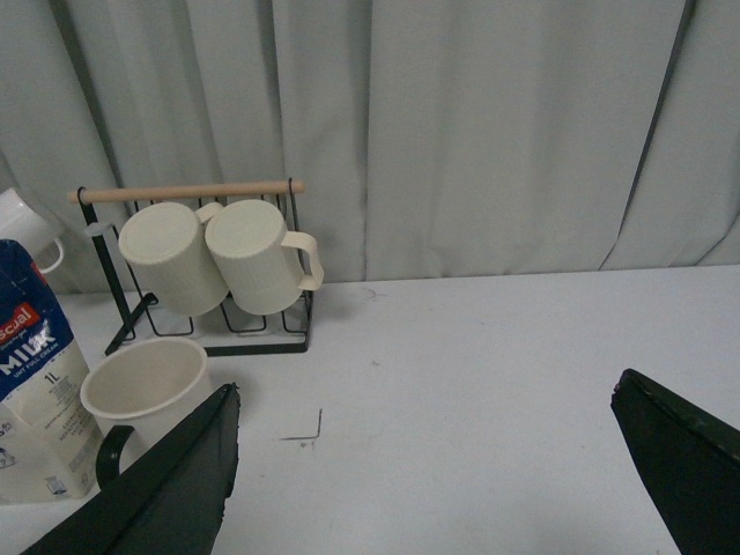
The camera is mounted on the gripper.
**What is the projected distance from the fingertips to the rack at (289, 332) along the approach direction? Tell me briefly.**
Estimated 355 mm.

**Quick one: depth of the cup at (252, 248)? Tell me briefly.**
Estimated at 415 mm.

**From the jaws, how far left or right is the rack at (289, 332)? Tell me briefly.**
Looks like 102 mm to the left.

**Does the cup at (252, 248) lie left or right of the jaws? Tell me briefly.**
Left, judging by the image.

